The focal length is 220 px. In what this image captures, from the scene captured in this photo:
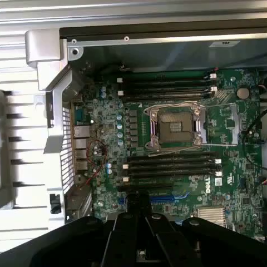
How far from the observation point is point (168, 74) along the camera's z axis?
0.361 m

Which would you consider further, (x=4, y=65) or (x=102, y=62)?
(x=4, y=65)

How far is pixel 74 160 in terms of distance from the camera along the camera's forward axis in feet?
1.075

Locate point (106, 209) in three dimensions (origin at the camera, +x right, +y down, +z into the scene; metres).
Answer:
(-0.046, 0.127, 0.360)

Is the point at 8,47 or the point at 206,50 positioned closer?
the point at 206,50

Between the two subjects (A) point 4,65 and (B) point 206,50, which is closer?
(B) point 206,50

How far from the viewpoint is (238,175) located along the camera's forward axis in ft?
1.216

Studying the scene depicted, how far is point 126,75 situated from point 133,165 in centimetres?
14.6

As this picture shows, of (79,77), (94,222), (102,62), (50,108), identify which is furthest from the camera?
(102,62)

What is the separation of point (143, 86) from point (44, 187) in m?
0.241

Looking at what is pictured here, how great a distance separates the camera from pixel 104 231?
3.97 inches

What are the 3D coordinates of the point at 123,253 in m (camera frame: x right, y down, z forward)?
(-0.004, 0.041, 0.074)

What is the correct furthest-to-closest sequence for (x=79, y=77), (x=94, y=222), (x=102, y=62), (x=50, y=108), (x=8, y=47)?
(x=8, y=47) → (x=102, y=62) → (x=79, y=77) → (x=50, y=108) → (x=94, y=222)

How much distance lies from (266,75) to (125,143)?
257mm

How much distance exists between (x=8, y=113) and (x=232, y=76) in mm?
383

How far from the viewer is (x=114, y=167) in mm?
360

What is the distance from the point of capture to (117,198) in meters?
0.361

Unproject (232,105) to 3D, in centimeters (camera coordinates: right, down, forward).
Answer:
(13.9, -3.9, 31.5)

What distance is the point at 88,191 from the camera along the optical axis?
0.325 metres

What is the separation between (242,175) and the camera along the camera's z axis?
1.219 feet

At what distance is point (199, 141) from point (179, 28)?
0.200 m

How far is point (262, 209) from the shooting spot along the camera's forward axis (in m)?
0.373

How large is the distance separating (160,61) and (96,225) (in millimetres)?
263
